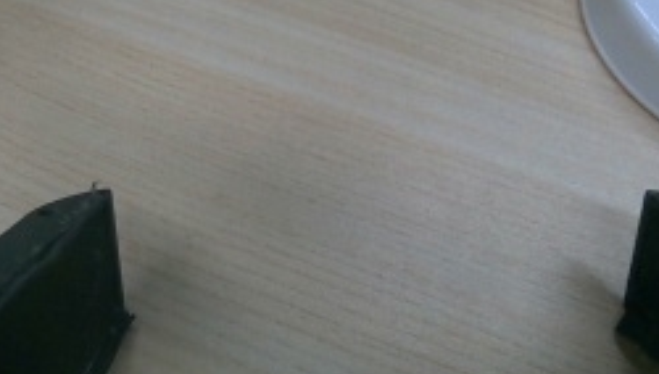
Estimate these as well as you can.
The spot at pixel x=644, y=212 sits 8.1 cm from the camera.
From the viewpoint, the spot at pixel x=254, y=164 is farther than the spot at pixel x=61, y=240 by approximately 4.6 cm.
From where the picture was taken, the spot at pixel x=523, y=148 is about 11.4 cm away.
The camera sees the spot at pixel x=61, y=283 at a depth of 6.5 cm.
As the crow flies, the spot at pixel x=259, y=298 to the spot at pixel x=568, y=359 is 5.2 cm.
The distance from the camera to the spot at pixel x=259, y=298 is 10.0 cm.
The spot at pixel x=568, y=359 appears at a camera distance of 9.5 cm.
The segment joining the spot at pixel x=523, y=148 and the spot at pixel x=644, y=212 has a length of 3.5 cm.
